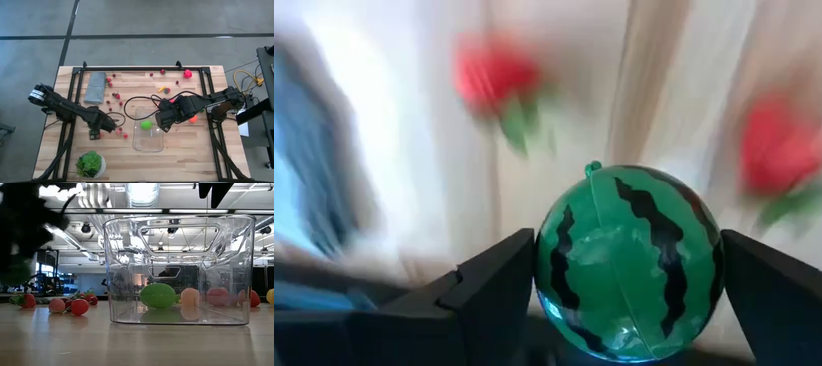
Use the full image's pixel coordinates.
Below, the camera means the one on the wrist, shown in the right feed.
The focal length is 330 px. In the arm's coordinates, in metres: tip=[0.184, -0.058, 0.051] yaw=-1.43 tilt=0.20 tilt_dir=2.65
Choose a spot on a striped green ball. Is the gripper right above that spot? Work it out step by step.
Striped green ball: pixel (626, 260)
Spot straight below the gripper: (626, 243)
Offset right in the image ≈ 0.001 m
Offset up in the image ≈ 0.014 m (as if seen from straight overhead; perspective puts the point's pixel below the landing spot)
Image right, in the arm's axes = (cos(yaw), sin(yaw)) = (cos(-1.43), sin(-1.43)) = (0.140, -0.990)
Image up, in the arm's axes = (-sin(yaw), cos(yaw)) = (0.990, 0.140)
Move = offset right * image right + offset up * image up = 0.001 * (0.140, -0.990) + 0.014 * (0.990, 0.140) = (0.014, 0.001) m
Target = tip + move = (0.184, -0.058) + (0.014, 0.001) = (0.198, -0.057) m
Length of the move = sqrt(0.014^2 + 0.001^2) = 0.014 m
Lined up (within 0.02 m)? 0.014 < 0.02, so yes
